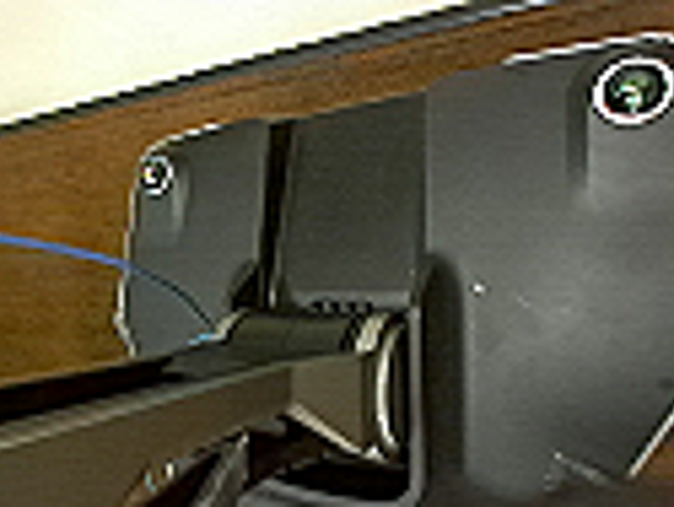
range offset the spot at (401, 56) behind the spot at (611, 142):
37.0 cm
the spot at (482, 385) distance from lens:
41.9 cm
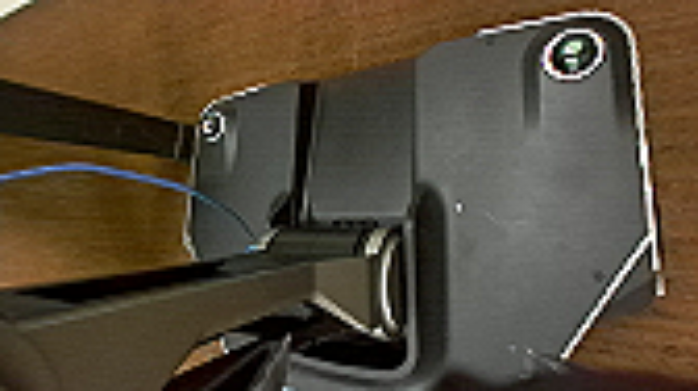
the spot at (143, 355) distance from lens:
18.5 cm
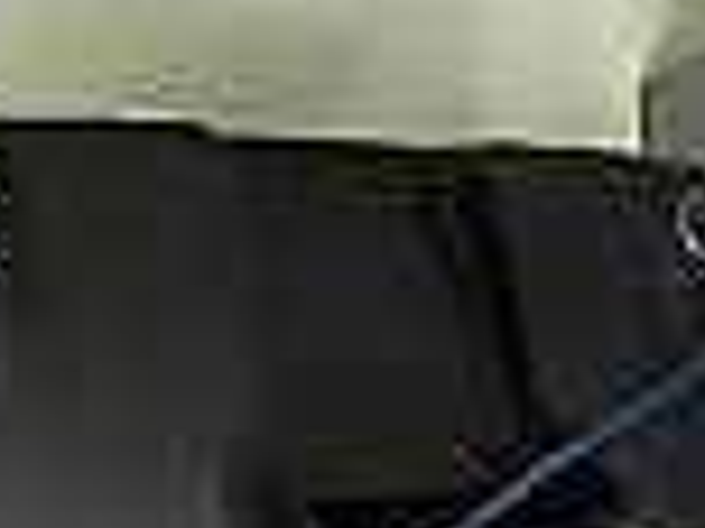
the spot at (496, 347) distance from lens:
58.6 cm
